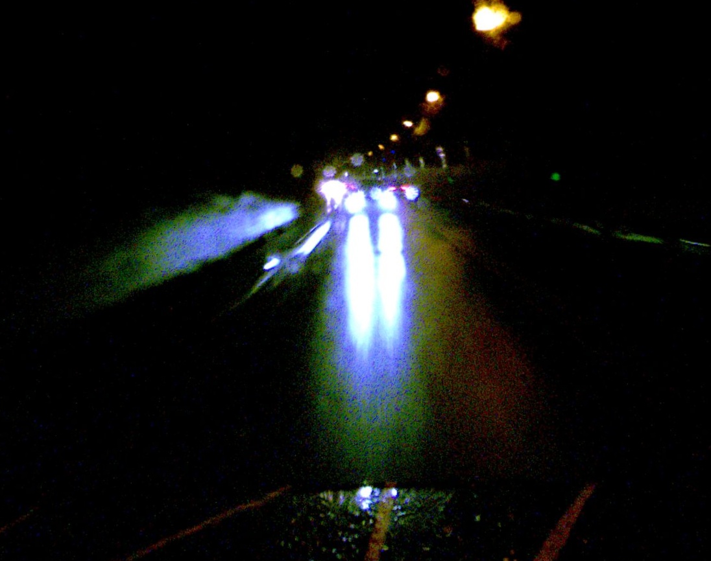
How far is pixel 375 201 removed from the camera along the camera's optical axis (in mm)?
27958

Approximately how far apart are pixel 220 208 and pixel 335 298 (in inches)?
181

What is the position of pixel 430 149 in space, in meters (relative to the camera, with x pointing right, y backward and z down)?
(7.06, -54.43, -12.17)

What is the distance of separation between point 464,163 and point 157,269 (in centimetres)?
3614

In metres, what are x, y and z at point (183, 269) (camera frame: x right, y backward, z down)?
(-2.74, -9.72, -0.19)

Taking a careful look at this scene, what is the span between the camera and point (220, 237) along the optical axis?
38.7 ft

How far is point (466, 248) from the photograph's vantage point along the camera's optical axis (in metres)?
13.8

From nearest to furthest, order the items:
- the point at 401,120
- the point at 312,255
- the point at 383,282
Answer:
the point at 383,282, the point at 312,255, the point at 401,120

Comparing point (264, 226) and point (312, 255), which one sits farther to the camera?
point (264, 226)

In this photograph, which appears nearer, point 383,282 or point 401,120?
point 383,282

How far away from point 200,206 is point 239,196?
2.98m

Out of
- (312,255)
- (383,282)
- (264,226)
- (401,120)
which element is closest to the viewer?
(383,282)

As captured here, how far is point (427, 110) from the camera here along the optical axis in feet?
90.4

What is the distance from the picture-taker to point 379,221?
28.2 meters

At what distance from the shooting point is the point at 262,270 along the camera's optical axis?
1064 centimetres

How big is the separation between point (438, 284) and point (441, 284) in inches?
2.3

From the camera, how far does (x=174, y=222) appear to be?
9505 millimetres

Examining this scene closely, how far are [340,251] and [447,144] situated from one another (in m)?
34.1

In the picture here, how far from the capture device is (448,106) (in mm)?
25978

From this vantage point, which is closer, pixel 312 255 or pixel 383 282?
pixel 383 282

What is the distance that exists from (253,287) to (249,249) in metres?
4.89

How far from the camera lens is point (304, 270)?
11.5m

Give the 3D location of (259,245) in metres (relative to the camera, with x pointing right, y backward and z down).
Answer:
(-2.33, -14.47, -0.84)
